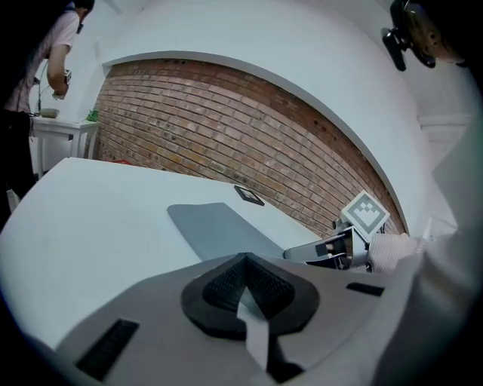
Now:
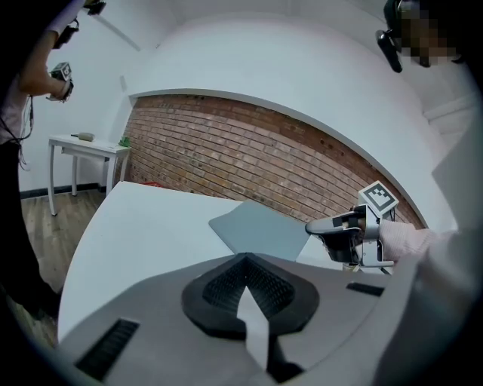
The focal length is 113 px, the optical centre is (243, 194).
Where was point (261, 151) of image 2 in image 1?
[247, 125]
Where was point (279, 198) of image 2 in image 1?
[264, 180]
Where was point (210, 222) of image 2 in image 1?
[170, 208]
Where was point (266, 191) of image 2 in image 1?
[249, 170]
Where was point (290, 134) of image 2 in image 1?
[281, 109]
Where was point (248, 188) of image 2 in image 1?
[229, 166]
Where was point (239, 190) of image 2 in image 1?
[219, 168]
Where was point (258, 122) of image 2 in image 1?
[246, 91]
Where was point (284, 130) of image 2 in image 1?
[276, 103]
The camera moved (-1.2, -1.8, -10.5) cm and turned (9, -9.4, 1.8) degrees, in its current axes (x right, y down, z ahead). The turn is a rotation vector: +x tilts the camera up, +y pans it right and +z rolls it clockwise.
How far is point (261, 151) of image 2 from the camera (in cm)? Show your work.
Same point in image 1: (247, 125)
Lens distortion: too large to triangulate
Depth ~ 79.8 cm
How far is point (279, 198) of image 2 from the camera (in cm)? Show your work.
Same point in image 1: (264, 180)
Lens distortion: small
Corrected for the turn = (264, 180) rotated by (-9, 9.4, -1.8) degrees = (284, 197)
Shift in x = 284 - 279 = 5 px, too small to triangulate
Depth ~ 80.9 cm
